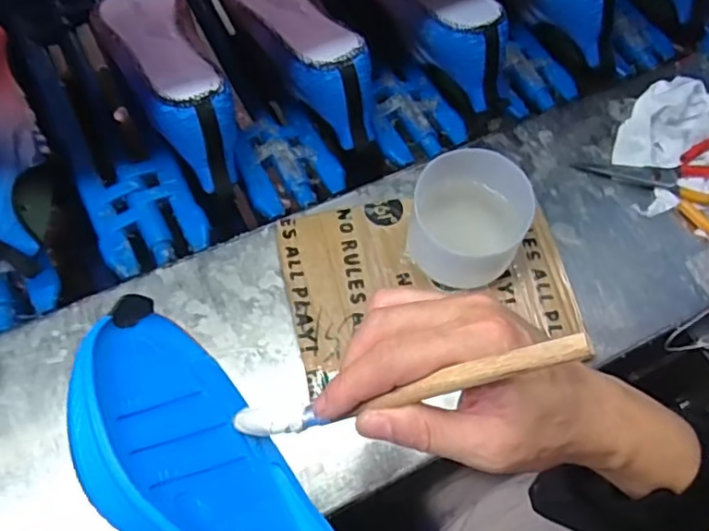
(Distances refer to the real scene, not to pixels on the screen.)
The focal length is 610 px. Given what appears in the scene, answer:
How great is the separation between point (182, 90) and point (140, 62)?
0.208 ft

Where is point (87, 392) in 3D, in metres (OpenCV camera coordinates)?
(-0.114, 0.055, 0.264)

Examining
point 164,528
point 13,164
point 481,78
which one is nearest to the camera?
point 164,528

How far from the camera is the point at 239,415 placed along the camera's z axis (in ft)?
1.05

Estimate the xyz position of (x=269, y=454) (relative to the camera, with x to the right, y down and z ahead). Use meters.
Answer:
(-0.044, 0.100, 0.320)

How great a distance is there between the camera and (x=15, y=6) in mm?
690

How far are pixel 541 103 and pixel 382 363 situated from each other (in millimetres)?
495

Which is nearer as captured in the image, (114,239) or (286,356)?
(286,356)

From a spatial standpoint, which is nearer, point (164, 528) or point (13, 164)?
point (164, 528)

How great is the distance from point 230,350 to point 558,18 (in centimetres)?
48.1

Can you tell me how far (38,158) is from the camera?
1.854 feet

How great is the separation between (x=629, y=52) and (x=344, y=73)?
384 millimetres

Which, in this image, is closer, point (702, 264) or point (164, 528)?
point (164, 528)

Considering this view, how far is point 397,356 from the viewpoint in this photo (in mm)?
259

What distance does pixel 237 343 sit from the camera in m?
0.49

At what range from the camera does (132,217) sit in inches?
22.81

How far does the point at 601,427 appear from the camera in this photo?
0.28 m

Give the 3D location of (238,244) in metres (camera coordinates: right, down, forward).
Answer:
(-0.099, -0.018, 0.530)

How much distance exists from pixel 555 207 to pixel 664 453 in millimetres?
318

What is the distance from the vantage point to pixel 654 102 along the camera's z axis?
0.58 metres

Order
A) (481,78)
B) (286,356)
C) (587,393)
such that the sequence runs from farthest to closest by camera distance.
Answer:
(481,78) → (286,356) → (587,393)

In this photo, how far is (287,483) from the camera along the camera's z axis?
1.014 ft
